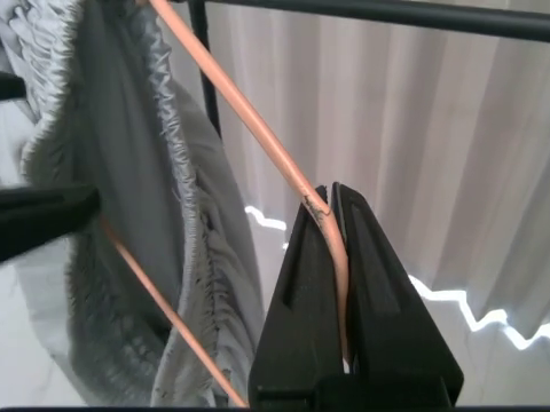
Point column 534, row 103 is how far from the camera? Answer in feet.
Approximately 2.9 feet
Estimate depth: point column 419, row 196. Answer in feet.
Approximately 4.0 feet
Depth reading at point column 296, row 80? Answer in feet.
Approximately 4.1 feet
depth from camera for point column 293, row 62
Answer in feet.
Approximately 3.9 feet
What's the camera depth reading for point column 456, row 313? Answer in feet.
Approximately 4.4 feet
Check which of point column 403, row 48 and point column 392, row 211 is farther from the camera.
Point column 392, row 211
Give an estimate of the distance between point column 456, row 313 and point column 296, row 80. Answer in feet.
Approximately 3.4 feet
